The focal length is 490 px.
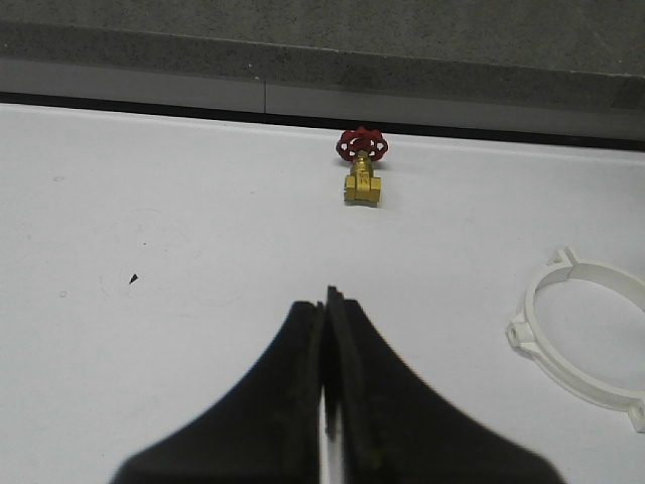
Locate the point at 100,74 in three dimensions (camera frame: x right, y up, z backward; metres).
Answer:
(-0.238, 0.155, -0.531)

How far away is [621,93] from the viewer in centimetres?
51.3

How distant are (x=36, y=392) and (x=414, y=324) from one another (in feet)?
0.885

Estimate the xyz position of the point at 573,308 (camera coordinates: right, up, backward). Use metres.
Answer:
(0.208, -0.073, -0.413)

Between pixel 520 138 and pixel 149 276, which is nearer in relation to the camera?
pixel 149 276

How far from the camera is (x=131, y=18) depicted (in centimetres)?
51.0

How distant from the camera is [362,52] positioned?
498mm

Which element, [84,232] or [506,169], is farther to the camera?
[506,169]

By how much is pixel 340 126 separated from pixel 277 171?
0.364ft

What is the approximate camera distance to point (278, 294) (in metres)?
0.399

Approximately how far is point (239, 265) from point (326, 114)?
23.2 centimetres

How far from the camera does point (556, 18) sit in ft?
1.929

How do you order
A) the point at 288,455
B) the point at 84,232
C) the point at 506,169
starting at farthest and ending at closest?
the point at 506,169 → the point at 84,232 → the point at 288,455

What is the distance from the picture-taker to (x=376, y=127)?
1.891 ft

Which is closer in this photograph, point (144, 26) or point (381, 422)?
point (381, 422)

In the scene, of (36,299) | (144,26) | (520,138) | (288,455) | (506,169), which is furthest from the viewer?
(520,138)

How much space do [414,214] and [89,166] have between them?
322mm

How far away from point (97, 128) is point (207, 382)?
0.326 meters

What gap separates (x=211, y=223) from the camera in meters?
0.448

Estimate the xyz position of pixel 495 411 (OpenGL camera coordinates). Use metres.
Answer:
(0.119, -0.133, -0.344)

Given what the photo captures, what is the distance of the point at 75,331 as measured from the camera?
0.363 m

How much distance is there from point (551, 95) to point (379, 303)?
11.87 inches

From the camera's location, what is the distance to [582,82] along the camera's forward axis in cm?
50.6
